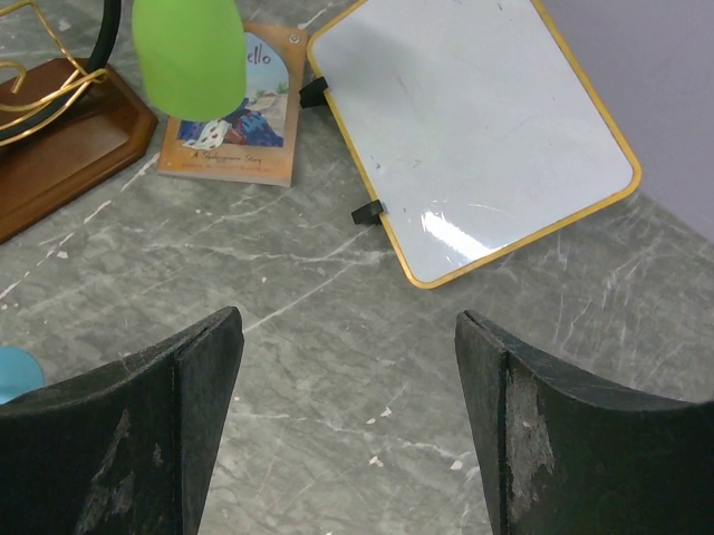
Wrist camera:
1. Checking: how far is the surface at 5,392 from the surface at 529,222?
44.7 cm
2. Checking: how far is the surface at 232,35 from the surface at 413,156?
18.6 cm
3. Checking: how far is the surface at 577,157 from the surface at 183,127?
37.0 cm
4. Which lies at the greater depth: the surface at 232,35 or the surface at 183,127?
the surface at 183,127
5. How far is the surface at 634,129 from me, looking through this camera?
47.0 cm
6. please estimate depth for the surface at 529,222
37.3 cm
